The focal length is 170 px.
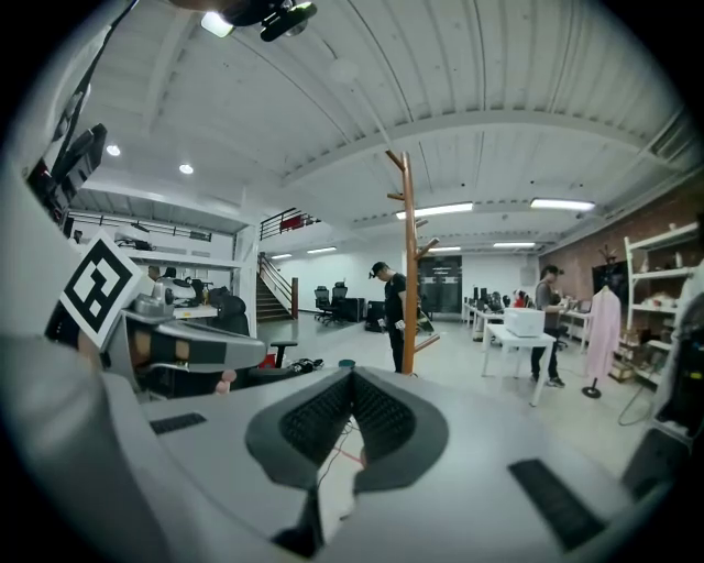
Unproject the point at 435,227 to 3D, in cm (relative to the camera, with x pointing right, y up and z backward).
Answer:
(202.5, 141.9, -381.3)

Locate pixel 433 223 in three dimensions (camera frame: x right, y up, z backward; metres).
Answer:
(1.908, 1.435, -3.635)

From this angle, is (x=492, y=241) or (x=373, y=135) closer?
(x=373, y=135)

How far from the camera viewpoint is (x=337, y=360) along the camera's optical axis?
2.58 metres

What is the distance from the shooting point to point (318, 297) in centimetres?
493.4

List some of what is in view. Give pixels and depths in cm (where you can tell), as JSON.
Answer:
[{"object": "stand", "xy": [411, 264], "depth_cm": 46.3}, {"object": "person", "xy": [393, 313]}]

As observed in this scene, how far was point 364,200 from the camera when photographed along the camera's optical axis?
2.81 m

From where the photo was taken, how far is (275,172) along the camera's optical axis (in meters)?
1.94

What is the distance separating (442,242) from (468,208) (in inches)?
102.20

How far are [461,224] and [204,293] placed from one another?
4893mm

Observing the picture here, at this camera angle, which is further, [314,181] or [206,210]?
[314,181]

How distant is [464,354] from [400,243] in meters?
3.06

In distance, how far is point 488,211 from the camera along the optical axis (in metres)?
2.38

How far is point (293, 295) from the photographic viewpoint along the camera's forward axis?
4599mm

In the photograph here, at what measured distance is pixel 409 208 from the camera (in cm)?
47.7

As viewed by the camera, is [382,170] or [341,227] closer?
[382,170]

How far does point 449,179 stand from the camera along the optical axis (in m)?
2.00

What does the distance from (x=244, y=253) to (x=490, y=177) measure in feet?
11.10
